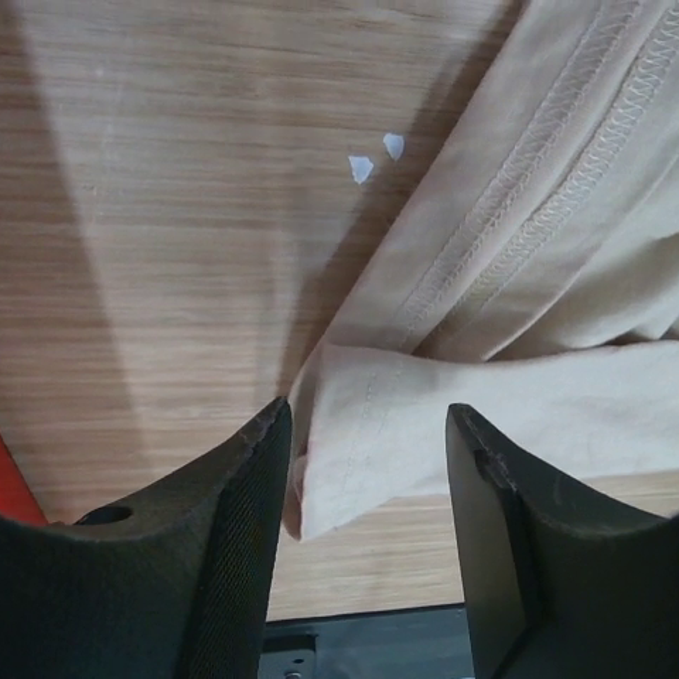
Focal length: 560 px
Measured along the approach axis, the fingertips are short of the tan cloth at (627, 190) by 0.041m.
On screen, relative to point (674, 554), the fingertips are higher.
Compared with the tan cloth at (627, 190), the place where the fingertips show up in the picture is lower.
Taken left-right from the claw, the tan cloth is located 0.067m to the right.
